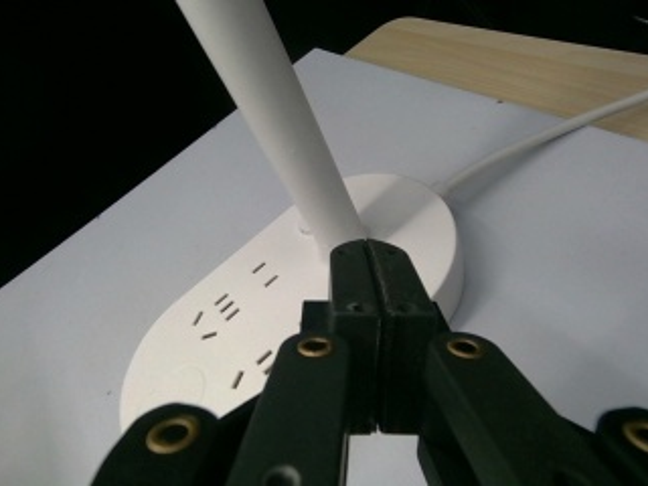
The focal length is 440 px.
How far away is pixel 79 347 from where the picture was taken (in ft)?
0.93

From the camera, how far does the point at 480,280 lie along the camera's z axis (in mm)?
210

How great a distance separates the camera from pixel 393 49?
396 millimetres

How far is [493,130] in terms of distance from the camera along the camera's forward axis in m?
0.27

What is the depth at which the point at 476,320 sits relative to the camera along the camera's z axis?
19.9 centimetres

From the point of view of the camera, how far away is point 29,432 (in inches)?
9.95

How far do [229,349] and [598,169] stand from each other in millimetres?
204

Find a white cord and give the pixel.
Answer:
(588,114)

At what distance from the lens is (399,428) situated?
3.16 inches

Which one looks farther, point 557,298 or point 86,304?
point 86,304

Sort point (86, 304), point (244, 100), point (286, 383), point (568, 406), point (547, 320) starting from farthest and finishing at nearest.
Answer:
point (86, 304) → point (547, 320) → point (568, 406) → point (244, 100) → point (286, 383)

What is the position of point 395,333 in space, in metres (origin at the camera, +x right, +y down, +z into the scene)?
(0.012, 0.015, 0.075)

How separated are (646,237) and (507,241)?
5.7cm

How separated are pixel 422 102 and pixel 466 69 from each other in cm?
5.4

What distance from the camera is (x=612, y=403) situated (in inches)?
6.30

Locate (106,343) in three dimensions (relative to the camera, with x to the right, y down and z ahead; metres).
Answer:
(-0.138, 0.063, 0.276)

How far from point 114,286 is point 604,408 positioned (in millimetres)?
293
